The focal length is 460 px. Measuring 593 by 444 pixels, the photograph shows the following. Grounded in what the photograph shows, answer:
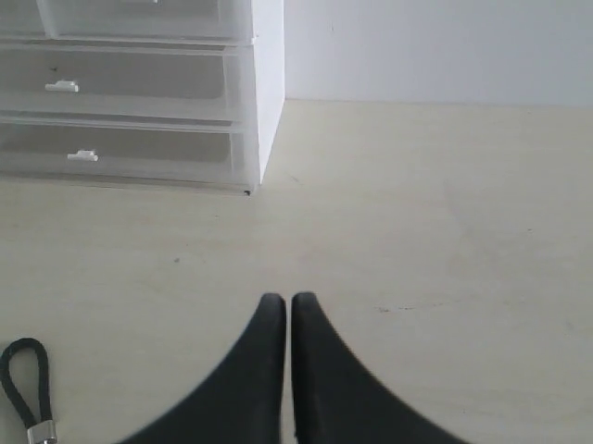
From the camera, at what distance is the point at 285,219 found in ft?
1.433

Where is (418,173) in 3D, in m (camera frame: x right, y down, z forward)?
(0.136, -0.032, 0.503)

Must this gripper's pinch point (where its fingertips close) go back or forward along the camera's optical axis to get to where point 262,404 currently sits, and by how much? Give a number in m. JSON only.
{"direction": "back", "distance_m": 0.051}

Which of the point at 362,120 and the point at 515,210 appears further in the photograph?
the point at 362,120

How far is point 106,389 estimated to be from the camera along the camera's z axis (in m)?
0.294

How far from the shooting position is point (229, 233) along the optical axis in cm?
42.0

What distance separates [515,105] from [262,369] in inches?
26.33

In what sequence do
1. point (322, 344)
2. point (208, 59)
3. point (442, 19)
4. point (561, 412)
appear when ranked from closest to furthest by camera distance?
point (322, 344)
point (561, 412)
point (208, 59)
point (442, 19)

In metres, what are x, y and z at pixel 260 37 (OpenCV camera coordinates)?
(-0.032, -0.156, 0.432)

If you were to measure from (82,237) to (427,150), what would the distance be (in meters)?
0.385

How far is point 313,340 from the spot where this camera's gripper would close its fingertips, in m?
0.031

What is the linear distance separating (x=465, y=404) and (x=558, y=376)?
0.227 feet

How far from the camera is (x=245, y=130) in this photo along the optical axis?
44.4cm

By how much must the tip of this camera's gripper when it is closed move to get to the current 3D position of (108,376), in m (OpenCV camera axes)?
(-0.121, 0.082, 0.182)

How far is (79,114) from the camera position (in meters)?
0.452

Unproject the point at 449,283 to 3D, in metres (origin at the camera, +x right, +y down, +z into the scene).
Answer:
(0.124, 0.065, 0.369)

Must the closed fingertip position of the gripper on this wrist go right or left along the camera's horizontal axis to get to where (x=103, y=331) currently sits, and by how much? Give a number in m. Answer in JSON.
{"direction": "left", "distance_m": 0.137}

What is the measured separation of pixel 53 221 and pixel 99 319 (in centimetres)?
14.6

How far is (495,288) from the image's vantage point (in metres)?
0.365

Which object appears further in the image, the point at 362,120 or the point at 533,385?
the point at 362,120

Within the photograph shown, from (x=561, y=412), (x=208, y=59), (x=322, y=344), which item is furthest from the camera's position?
(x=208, y=59)

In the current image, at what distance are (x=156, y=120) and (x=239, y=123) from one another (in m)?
0.082

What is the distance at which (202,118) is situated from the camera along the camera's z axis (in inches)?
17.34

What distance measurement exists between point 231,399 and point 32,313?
1.104 feet

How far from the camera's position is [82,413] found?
0.920 ft

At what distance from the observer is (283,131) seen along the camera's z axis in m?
0.587

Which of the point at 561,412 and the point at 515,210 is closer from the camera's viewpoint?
the point at 561,412
